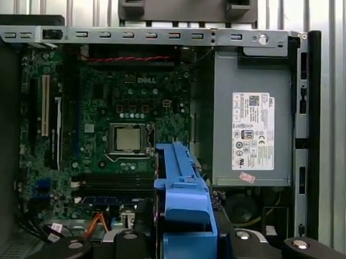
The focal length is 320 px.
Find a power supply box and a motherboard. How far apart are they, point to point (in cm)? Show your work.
Power supply box: pixel (254, 128), depth ≈ 31.8 cm
Motherboard: pixel (121, 92), depth ≈ 45.5 cm
Difference in the image plane ≈ 15.4 cm
Depth difference = 45.5 − 31.8 = 13.7 cm
Distance = √(difference in the image plane² + depth difference²) = √(15.4² + 13.7²) = 20.6 cm
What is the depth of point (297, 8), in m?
0.48
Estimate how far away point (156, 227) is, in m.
0.13
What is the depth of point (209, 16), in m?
0.47
